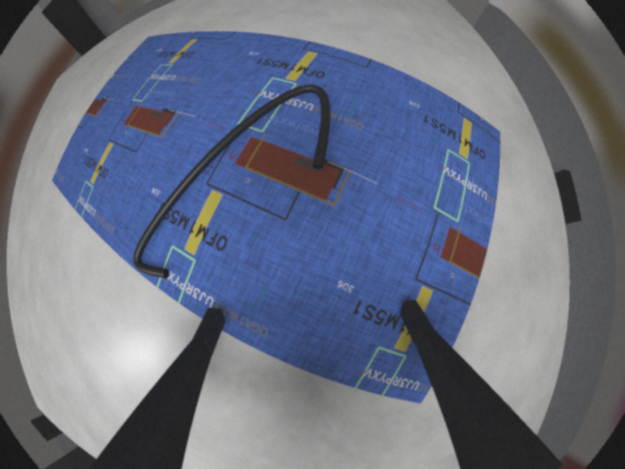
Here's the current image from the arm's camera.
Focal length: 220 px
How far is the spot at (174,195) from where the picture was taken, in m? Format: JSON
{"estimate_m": 0.129}
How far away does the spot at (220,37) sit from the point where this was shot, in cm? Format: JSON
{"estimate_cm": 16.1}
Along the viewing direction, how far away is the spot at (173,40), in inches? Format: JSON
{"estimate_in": 6.5}
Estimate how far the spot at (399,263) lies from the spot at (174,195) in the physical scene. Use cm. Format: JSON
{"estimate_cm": 15.3}
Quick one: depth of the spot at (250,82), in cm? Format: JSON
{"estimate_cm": 14.9}
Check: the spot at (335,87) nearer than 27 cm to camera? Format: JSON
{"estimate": true}
